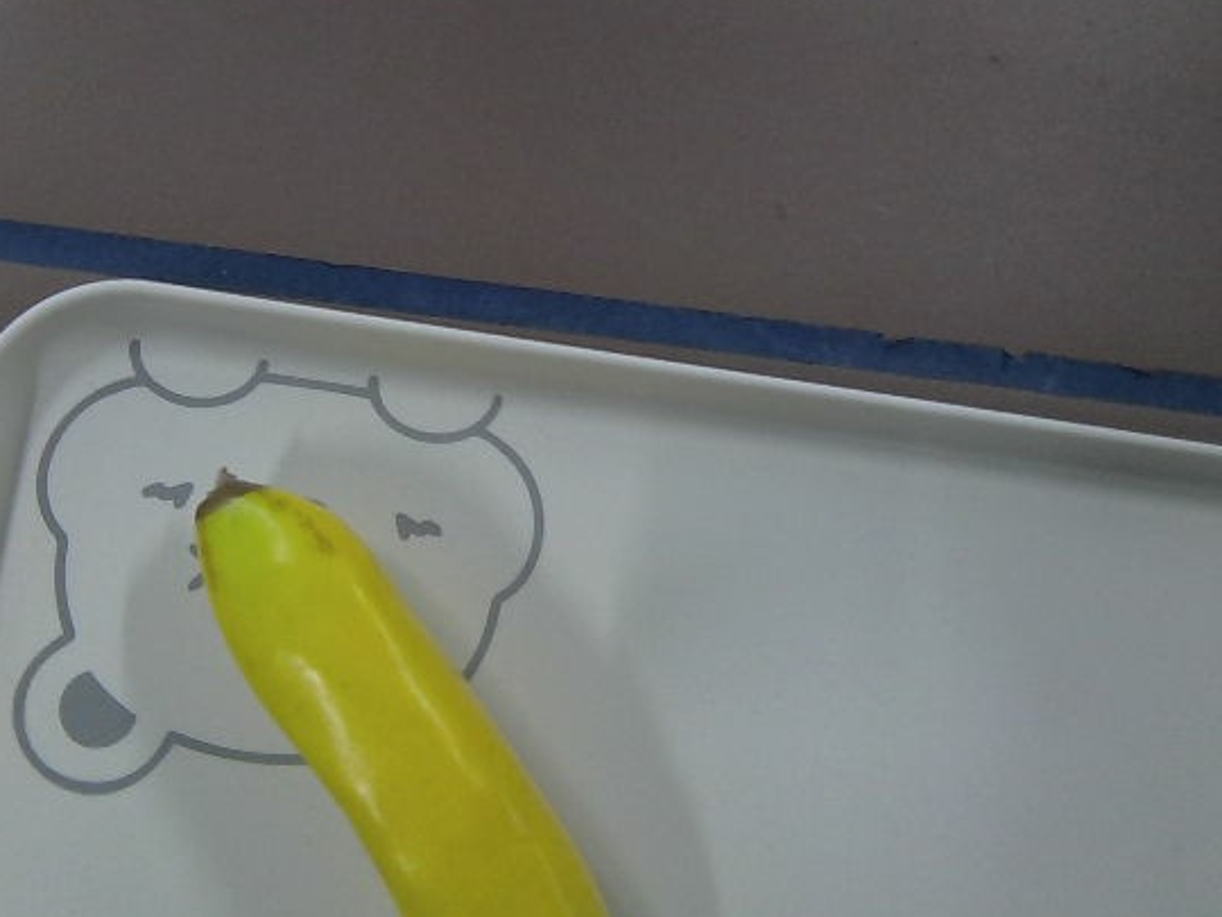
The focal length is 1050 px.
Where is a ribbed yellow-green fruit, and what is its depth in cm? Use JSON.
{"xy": [480, 866], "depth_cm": 19.7}
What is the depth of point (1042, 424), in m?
0.246
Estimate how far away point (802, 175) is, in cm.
26.0
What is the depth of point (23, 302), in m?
0.242
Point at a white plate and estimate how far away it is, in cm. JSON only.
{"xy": [852, 669], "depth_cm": 24.1}
